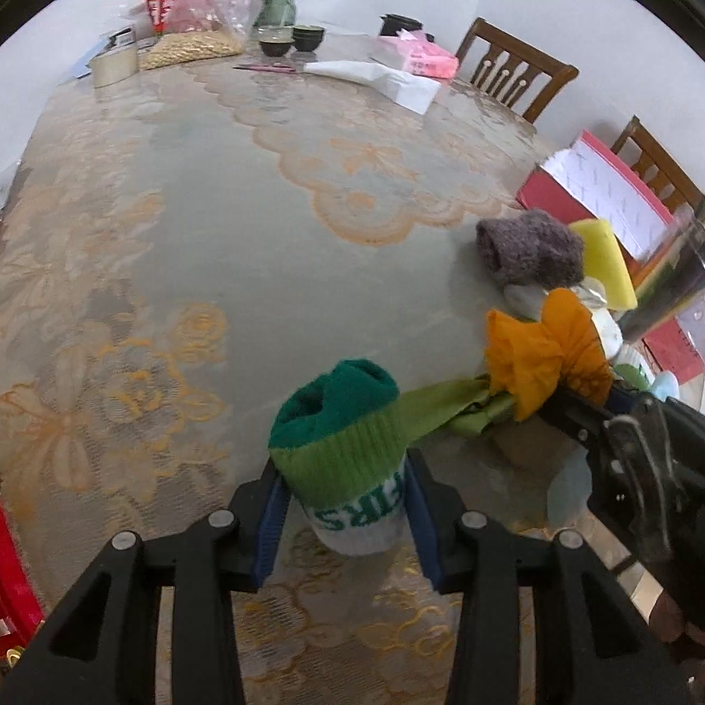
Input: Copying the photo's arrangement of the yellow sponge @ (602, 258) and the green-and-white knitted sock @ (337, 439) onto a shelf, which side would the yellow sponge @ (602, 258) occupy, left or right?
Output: right
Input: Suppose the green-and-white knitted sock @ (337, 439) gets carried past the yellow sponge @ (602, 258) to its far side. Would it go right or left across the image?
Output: right
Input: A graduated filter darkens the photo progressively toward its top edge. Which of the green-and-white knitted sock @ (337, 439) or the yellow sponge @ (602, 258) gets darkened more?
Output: the yellow sponge
